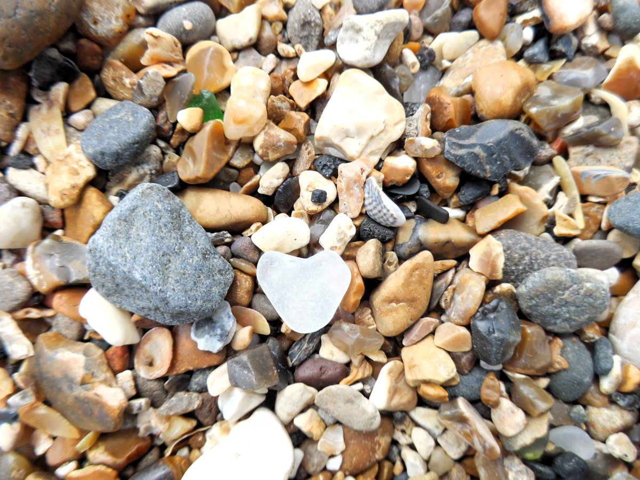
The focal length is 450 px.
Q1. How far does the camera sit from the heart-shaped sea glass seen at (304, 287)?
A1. 122 millimetres

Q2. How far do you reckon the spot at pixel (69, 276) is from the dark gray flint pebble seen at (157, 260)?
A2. 26 millimetres

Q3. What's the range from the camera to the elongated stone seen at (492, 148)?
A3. 122 millimetres

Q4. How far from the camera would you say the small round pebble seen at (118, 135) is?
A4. 117 millimetres

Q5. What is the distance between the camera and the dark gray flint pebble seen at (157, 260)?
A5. 113 millimetres

